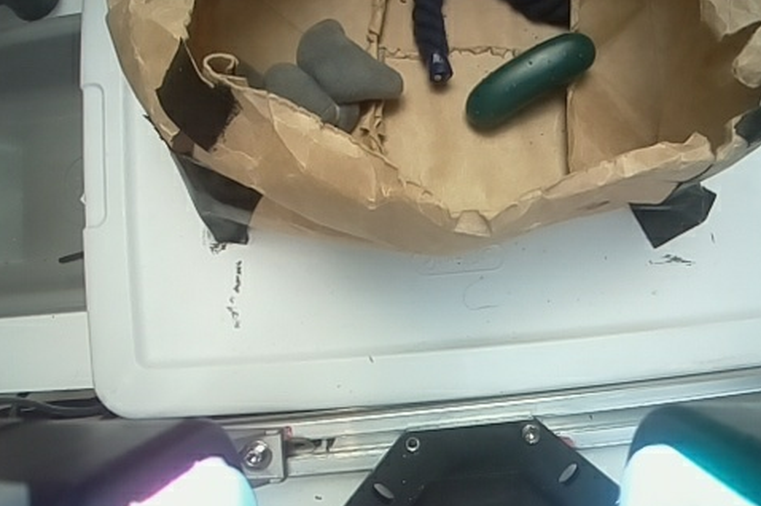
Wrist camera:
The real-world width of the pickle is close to 0.03 m.
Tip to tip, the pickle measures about 0.07 m.
